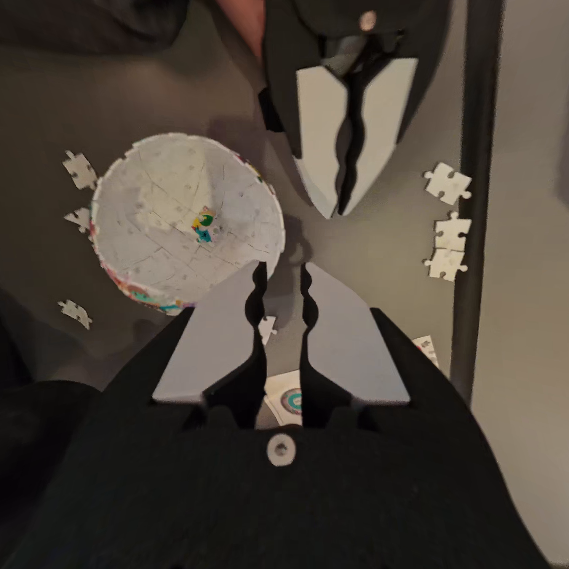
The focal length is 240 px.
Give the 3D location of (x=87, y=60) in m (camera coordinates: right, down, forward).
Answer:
(-0.182, -0.207, 0.221)

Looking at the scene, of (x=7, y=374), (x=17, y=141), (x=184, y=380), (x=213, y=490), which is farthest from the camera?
(x=7, y=374)

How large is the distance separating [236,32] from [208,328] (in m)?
0.26

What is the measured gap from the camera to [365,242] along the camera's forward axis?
9.34 inches

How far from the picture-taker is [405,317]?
25.5cm

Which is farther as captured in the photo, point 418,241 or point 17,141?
point 17,141

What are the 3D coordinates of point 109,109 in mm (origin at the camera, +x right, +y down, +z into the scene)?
(-169, -170, 231)

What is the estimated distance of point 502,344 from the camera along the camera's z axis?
0.818 feet

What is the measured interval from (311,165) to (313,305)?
0.10 meters

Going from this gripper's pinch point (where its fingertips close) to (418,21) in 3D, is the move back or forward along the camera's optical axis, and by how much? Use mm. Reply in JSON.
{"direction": "back", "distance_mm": 31}

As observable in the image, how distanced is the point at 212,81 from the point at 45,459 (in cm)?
38.7

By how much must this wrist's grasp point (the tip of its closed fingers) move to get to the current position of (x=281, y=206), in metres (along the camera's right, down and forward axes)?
(-0.002, -0.068, 0.094)

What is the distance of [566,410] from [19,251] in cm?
66.1

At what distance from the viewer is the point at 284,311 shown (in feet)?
0.89

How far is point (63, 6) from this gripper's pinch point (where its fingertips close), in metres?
0.28

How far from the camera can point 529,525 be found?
12.68 inches

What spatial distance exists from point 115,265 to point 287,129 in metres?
0.13

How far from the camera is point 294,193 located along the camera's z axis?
232 mm

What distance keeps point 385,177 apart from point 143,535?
253 mm

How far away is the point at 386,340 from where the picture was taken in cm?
8.0

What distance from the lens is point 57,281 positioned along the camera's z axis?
0.30 metres

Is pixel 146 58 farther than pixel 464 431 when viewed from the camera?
Yes

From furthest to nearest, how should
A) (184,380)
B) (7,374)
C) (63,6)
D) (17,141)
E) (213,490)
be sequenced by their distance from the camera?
(7,374), (17,141), (63,6), (184,380), (213,490)

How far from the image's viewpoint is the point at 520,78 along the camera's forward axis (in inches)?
7.22

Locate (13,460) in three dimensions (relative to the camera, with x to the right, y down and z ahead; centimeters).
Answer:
(-24.6, 16.0, 21.6)

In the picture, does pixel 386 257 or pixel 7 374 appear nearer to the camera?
pixel 386 257

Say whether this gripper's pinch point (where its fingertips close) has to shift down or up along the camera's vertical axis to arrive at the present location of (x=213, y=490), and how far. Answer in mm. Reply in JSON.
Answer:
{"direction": "down", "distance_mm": 48}
